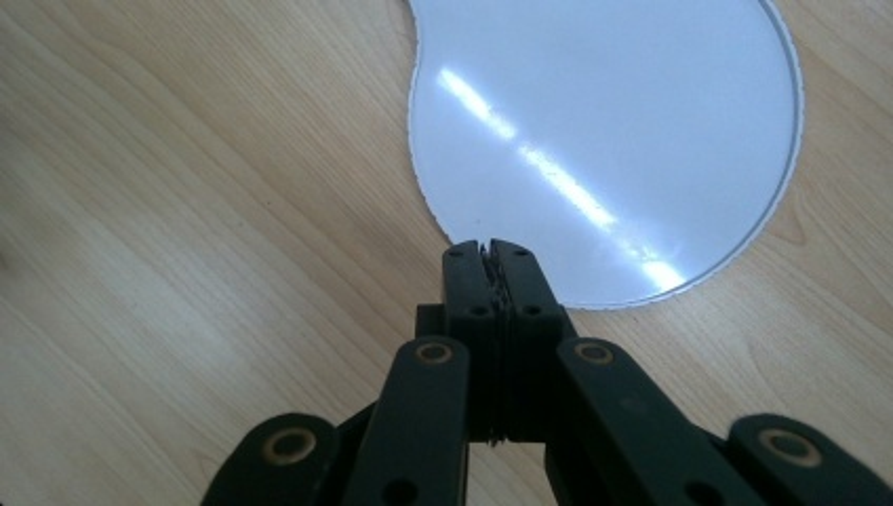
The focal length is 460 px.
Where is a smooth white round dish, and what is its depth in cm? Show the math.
Pixel: (605, 112)
Edge pixels: (413, 154), (795, 154)
Size in the image = 795 - 413 = 382 px
Real size: about 16.6 cm
Depth = focal length * real size / size in the image = 460 * 16.6 / 382 = 20.0 cm
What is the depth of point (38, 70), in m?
0.230
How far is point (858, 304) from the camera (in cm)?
20.9
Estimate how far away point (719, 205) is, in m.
0.201
